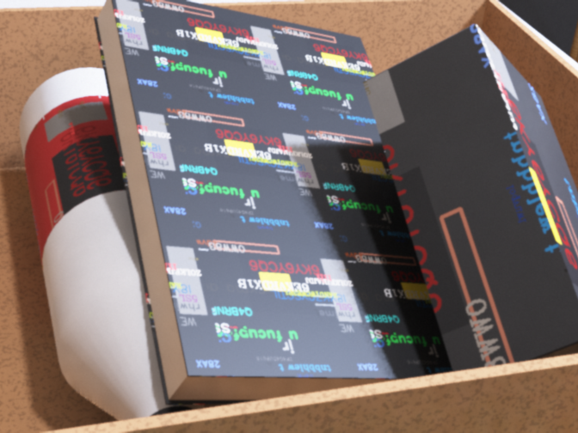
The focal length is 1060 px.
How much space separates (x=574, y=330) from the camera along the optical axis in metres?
0.464

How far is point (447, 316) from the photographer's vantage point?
1.629ft

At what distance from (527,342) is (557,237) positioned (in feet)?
0.167

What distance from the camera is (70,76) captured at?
2.251 feet

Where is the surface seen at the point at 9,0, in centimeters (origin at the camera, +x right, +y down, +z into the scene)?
(-26.7, -20.7, 101.8)

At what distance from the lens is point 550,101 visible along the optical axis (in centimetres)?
71.3

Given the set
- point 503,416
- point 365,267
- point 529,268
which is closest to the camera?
point 503,416

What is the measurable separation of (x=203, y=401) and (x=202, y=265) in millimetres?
62

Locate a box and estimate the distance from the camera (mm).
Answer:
[493, 209], 498 mm

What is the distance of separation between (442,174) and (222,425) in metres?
0.187

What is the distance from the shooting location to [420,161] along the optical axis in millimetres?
525

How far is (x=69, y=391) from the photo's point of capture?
565mm

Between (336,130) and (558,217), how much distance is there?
0.483ft

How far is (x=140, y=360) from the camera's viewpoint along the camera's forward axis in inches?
19.30

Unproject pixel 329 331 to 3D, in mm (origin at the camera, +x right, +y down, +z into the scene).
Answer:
(19, 55, 502)

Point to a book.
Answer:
[261, 206]

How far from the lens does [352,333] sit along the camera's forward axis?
50.8 cm

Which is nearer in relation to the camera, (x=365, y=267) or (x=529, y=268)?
(x=529, y=268)

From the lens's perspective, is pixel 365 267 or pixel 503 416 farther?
pixel 365 267
